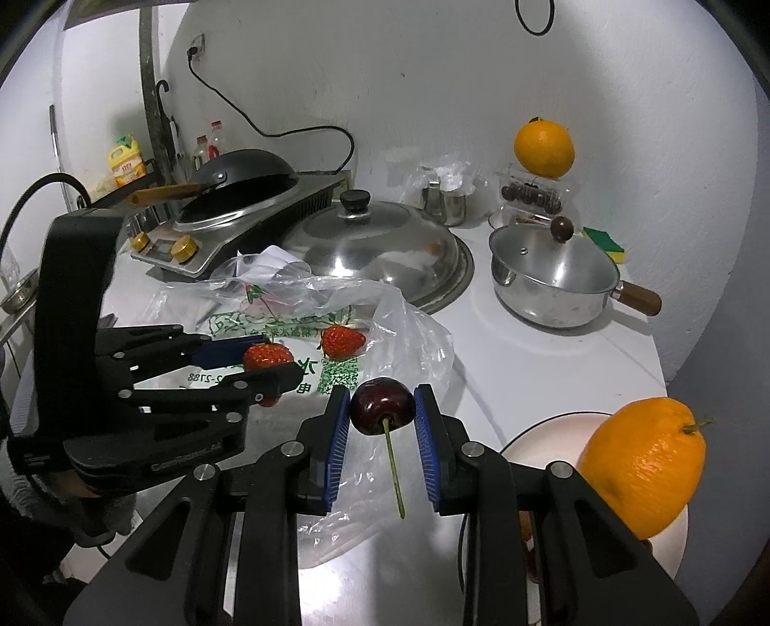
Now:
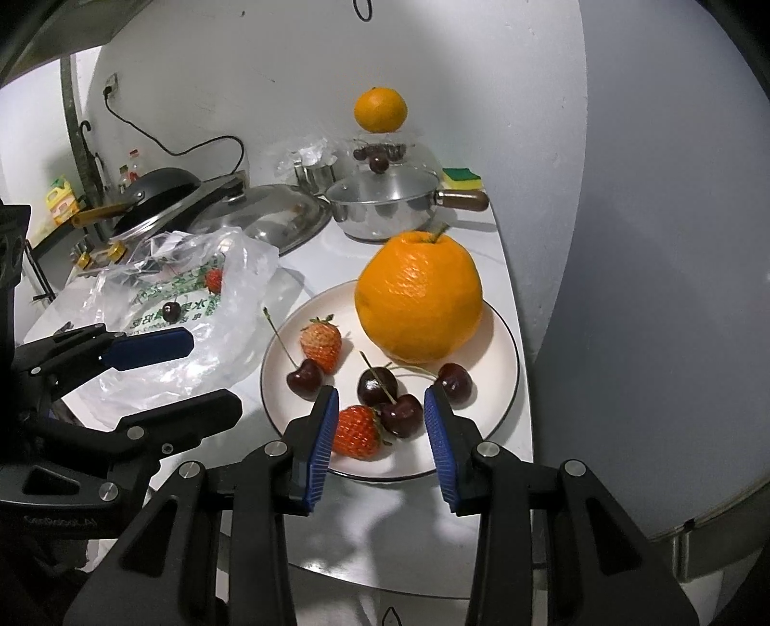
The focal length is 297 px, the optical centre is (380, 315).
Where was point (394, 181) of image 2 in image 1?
[565, 253]
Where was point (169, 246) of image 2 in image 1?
[264, 271]
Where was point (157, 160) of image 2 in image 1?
[244, 138]
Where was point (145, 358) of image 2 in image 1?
moved
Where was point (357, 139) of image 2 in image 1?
[508, 173]
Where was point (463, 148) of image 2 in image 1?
[607, 209]
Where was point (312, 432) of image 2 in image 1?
on the gripper
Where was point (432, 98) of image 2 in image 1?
[587, 144]
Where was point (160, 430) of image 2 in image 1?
on the gripper
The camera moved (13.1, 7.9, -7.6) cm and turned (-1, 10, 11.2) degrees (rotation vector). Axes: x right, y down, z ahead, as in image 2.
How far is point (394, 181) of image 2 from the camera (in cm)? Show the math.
In image 1: (565, 253)
Lens distortion: too large to triangulate
Depth ~ 41.1 cm
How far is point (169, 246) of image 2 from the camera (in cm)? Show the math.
In image 1: (264, 271)
Lens distortion: too large to triangulate
Depth ~ 34.6 cm
